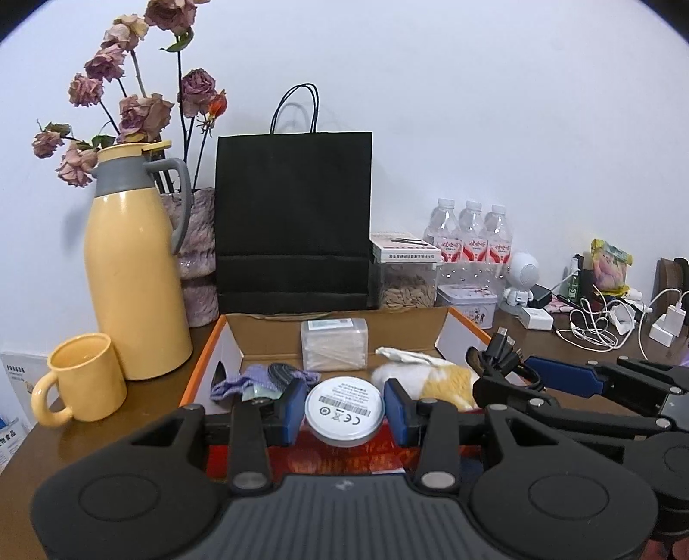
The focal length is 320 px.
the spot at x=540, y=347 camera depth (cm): 48.9
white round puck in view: YES.
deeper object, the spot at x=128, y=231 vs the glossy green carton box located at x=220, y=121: Not in frame.
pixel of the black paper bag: x=295, y=224
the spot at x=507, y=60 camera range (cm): 48.0
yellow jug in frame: YES.
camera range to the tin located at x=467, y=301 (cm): 53.4
